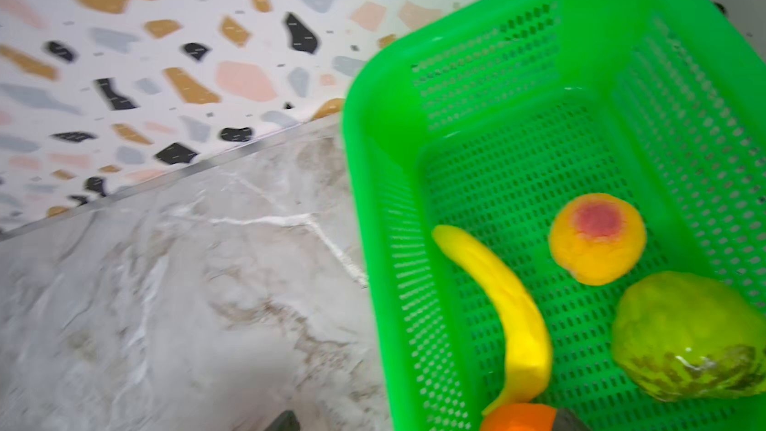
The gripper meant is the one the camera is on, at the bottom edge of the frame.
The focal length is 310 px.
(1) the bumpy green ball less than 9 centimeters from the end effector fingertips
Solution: No
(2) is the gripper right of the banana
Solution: No
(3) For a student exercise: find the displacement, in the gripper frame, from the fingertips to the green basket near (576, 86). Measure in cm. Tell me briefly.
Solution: Move 15.2 centimeters right, 8.6 centimeters up and 27.3 centimeters forward.
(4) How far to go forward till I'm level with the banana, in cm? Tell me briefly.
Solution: The banana: 11.0 centimeters.
